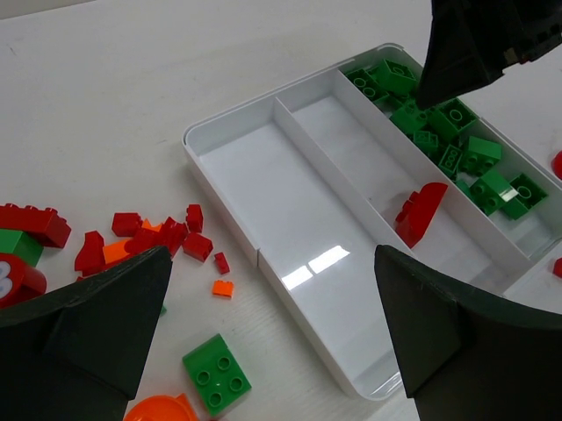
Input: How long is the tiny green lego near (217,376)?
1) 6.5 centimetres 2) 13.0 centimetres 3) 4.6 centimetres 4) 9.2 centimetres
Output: 3
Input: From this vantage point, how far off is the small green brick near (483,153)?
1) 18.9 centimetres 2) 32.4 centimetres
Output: 2
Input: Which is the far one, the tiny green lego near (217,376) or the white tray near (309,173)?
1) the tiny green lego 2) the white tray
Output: 2
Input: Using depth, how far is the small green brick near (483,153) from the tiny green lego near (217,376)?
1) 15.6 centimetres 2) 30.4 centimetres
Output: 2
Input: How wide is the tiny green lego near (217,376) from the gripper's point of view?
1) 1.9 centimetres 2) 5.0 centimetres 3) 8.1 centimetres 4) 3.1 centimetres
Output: 4
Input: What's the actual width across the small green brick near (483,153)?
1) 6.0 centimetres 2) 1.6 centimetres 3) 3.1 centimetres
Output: 3
